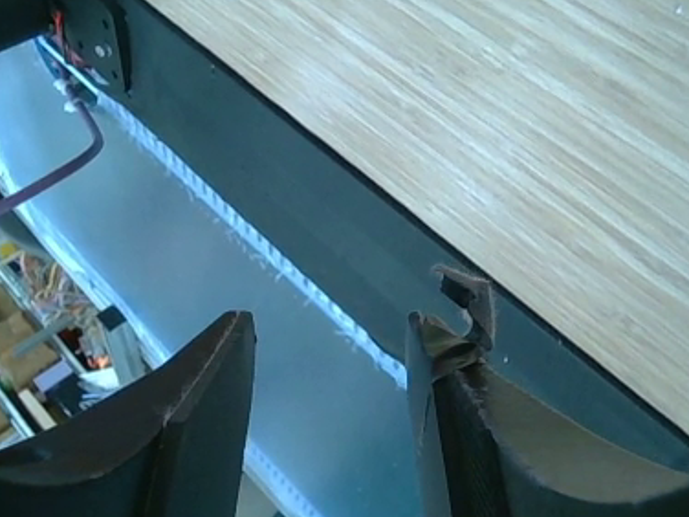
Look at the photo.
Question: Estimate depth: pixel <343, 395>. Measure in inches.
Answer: It's 19.8 inches away.

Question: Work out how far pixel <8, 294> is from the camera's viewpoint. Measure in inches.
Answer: The camera is 161.1 inches from pixel <8, 294>.

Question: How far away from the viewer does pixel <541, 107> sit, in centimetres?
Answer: Depth: 24.5 centimetres.

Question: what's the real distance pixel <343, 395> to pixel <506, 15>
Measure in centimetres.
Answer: About 32.5 centimetres.

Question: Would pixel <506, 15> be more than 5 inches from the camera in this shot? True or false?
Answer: True

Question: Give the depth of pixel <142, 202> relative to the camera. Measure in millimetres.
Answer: Around 596 millimetres.

